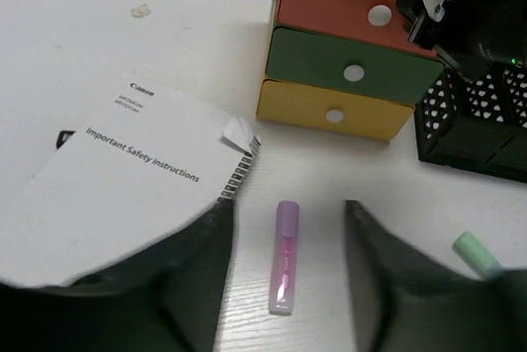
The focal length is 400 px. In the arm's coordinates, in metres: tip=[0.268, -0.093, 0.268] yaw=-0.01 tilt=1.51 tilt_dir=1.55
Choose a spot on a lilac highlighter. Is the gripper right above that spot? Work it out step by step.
Lilac highlighter: pixel (284, 266)
Going straight down, the gripper lands at: (224, 345)
Error right in the image ~ 0.049 m
Error up in the image ~ 0.074 m
Image right, in the arm's axes = (cos(yaw), sin(yaw)) = (cos(-0.01), sin(-0.01)) = (1.000, -0.010)
Image up, in the arm's axes = (-sin(yaw), cos(yaw)) = (0.010, 1.000)
Move = error right * image right + error up * image up = 0.049 * (1.000, -0.010) + 0.074 * (0.010, 1.000) = (0.050, 0.074) m
Target = tip + move = (0.268, -0.093) + (0.050, 0.074) = (0.318, -0.019) m
Length of the move = sqrt(0.050**2 + 0.074**2) = 0.089 m
Lined up (within 0.02 m)? 0.089 >= 0.02, so no
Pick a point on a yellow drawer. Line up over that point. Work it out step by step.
Yellow drawer: pixel (300, 104)
Going straight down, the gripper lands at: (224, 345)
Error right in the image ~ 0.053 m
Error up in the image ~ 0.262 m
Image right, in the arm's axes = (cos(yaw), sin(yaw)) = (cos(-0.01), sin(-0.01)) = (1.000, -0.010)
Image up, in the arm's axes = (-sin(yaw), cos(yaw)) = (0.010, 1.000)
Move = error right * image right + error up * image up = 0.053 * (1.000, -0.010) + 0.262 * (0.010, 1.000) = (0.056, 0.261) m
Target = tip + move = (0.268, -0.093) + (0.056, 0.261) = (0.324, 0.168) m
Length of the move = sqrt(0.056**2 + 0.261**2) = 0.267 m
Lined up already (within 0.02 m)? 0.267 >= 0.02, so no
